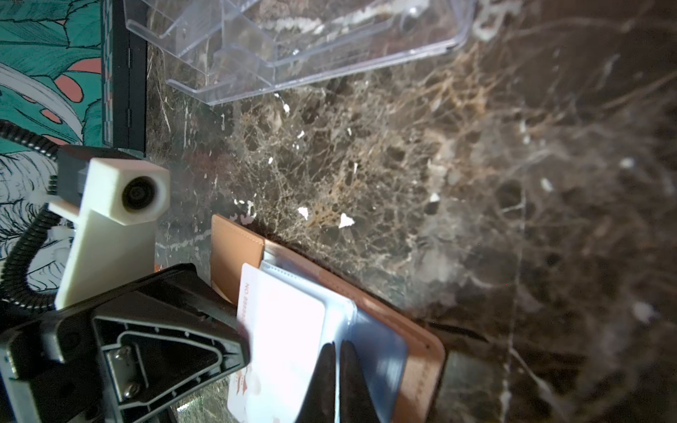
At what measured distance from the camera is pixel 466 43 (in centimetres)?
7.1

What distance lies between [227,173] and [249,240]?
6.5cm

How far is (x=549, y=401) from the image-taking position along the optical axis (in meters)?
0.06

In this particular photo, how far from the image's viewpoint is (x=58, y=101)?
18.71 inches

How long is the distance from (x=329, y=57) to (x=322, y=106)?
0.064ft

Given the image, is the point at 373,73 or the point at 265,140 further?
the point at 265,140

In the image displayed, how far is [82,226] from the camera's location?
0.12 metres

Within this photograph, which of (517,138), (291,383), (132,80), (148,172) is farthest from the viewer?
(132,80)

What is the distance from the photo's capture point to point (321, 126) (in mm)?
112

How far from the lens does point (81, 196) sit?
12.3 centimetres

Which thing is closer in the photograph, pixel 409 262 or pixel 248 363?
pixel 409 262

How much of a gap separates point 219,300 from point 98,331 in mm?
56

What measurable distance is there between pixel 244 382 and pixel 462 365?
0.374 feet

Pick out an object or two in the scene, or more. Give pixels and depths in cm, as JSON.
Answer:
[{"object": "whitish credit card", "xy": [285, 347], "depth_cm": 11.2}]

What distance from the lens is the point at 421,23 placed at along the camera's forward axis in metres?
0.08

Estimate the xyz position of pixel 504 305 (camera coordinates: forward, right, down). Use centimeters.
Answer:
(6.6, 4.7, 2.3)

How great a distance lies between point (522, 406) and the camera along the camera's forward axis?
0.06 m

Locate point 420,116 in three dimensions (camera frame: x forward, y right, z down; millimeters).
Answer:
(81, 29, -33)
